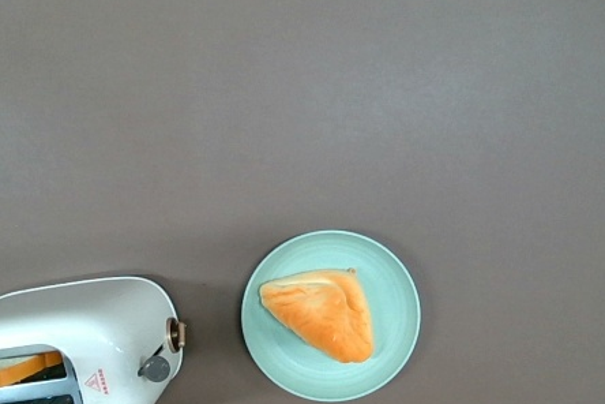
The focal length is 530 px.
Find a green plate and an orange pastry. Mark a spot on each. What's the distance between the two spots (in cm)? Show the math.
Green plate: pixel (299, 367), depth ≈ 61.5 cm
Orange pastry: pixel (323, 306), depth ≈ 56.2 cm
Difference across the image ≈ 8.0 cm
Depth difference = 61.5 - 56.2 = 5.3 cm
Total distance = √(difference across the image² + depth difference²) = √(8.0² + 5.3²) = 9.6 cm
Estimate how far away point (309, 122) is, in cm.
56.8
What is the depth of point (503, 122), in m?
0.56
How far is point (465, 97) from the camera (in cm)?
55.8
